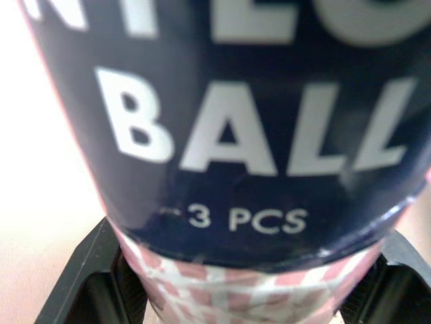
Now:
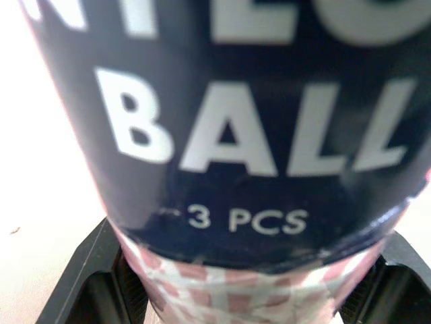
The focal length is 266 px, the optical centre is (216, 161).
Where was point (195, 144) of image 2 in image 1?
moved
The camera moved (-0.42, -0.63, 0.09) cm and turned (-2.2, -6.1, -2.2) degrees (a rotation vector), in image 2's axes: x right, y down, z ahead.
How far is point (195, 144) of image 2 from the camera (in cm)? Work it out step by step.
Match in image 1: it moved, so can't triangulate
Depth by eye ≈ 4.2 cm
